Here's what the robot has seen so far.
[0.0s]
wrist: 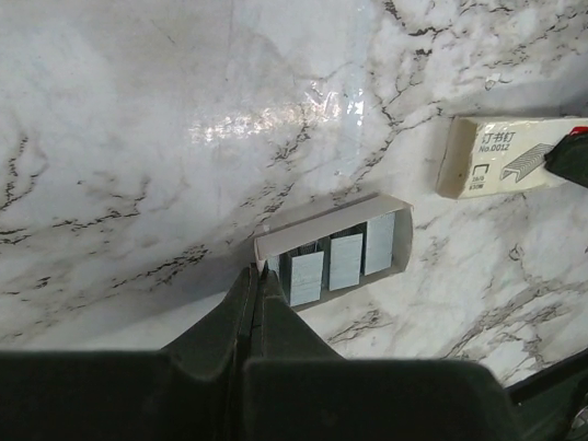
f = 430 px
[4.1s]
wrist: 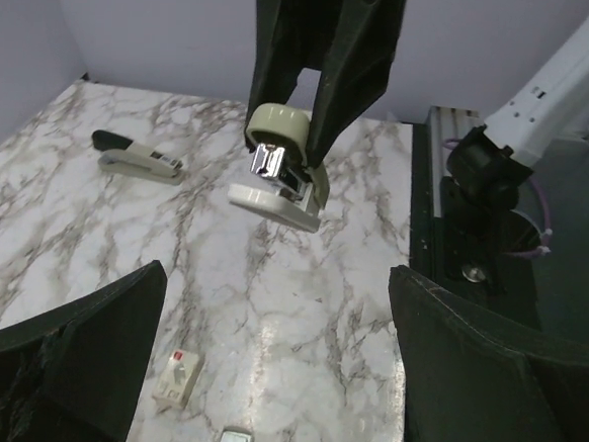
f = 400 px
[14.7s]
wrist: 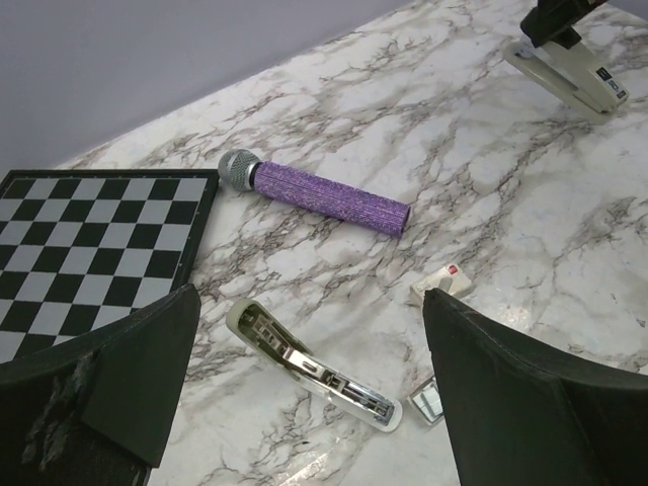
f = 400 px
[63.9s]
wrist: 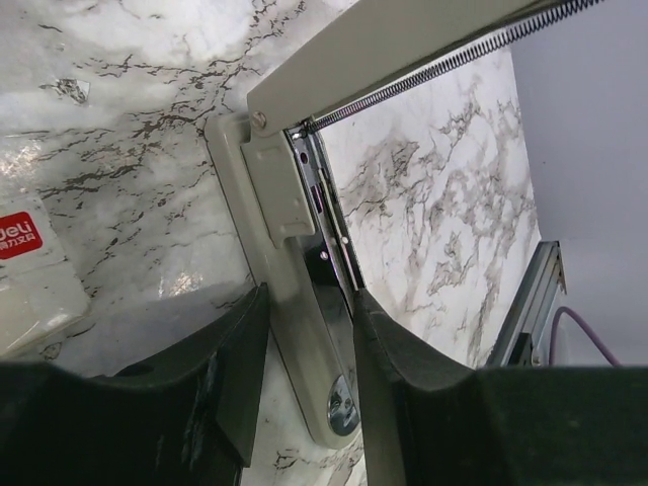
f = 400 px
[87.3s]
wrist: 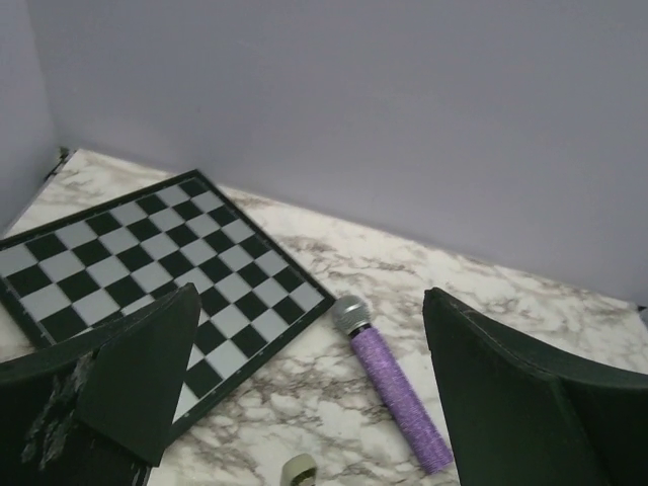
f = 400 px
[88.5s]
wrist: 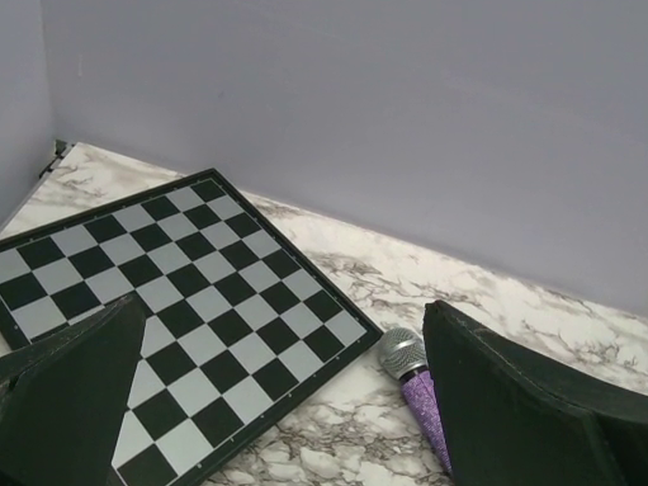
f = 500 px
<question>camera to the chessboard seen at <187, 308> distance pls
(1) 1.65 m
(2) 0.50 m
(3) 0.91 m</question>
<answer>(2) 0.50 m</answer>
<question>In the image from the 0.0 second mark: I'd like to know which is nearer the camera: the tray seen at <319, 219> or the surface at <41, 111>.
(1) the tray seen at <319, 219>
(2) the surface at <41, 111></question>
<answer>(2) the surface at <41, 111></answer>
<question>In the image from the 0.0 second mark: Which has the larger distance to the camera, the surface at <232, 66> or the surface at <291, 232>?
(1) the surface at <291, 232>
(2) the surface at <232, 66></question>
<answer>(1) the surface at <291, 232></answer>
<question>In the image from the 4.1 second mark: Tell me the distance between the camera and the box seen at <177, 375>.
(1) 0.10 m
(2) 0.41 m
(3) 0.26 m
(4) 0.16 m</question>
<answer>(2) 0.41 m</answer>
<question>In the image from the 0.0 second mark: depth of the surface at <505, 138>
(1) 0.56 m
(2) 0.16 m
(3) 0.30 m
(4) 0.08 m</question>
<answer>(2) 0.16 m</answer>
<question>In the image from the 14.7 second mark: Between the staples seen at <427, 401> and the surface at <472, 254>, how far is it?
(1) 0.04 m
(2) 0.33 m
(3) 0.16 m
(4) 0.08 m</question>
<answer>(3) 0.16 m</answer>
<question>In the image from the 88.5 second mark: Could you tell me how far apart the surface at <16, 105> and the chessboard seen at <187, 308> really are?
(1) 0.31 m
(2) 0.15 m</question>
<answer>(1) 0.31 m</answer>
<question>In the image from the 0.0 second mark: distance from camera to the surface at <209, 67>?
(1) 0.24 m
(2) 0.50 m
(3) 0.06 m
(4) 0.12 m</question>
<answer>(4) 0.12 m</answer>
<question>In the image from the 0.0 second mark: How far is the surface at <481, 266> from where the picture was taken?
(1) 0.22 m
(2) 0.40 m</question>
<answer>(1) 0.22 m</answer>
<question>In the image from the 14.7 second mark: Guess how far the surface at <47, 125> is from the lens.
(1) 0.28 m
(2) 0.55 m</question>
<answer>(2) 0.55 m</answer>
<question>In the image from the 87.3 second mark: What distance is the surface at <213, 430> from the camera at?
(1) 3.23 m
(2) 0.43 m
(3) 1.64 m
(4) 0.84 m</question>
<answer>(2) 0.43 m</answer>
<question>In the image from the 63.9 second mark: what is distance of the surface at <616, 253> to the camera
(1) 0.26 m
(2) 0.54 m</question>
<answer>(2) 0.54 m</answer>
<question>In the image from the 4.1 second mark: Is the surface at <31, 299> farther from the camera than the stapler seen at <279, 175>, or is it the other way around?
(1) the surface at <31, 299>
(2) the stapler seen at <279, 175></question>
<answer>(1) the surface at <31, 299></answer>
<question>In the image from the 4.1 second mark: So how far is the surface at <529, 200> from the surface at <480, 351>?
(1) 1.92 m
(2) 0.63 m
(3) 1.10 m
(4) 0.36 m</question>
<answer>(2) 0.63 m</answer>
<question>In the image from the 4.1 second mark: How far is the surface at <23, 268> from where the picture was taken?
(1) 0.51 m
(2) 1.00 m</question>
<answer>(1) 0.51 m</answer>
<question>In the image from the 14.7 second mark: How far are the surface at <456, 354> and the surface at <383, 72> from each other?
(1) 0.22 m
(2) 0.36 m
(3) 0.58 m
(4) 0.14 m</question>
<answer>(3) 0.58 m</answer>
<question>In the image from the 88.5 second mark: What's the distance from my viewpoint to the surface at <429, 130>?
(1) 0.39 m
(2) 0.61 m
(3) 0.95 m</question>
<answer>(2) 0.61 m</answer>
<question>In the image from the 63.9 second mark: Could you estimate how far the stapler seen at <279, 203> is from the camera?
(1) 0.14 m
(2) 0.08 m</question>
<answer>(1) 0.14 m</answer>
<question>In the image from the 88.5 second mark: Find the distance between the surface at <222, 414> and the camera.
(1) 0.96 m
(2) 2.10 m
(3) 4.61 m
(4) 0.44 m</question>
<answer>(4) 0.44 m</answer>
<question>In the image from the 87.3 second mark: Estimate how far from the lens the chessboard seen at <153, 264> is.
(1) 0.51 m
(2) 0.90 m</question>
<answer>(1) 0.51 m</answer>
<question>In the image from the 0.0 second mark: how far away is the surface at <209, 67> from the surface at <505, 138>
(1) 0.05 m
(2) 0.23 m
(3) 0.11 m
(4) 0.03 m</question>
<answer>(3) 0.11 m</answer>
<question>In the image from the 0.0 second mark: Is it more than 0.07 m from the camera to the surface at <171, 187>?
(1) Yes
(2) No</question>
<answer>(1) Yes</answer>
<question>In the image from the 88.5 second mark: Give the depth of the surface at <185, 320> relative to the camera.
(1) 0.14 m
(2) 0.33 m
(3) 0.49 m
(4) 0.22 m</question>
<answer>(3) 0.49 m</answer>
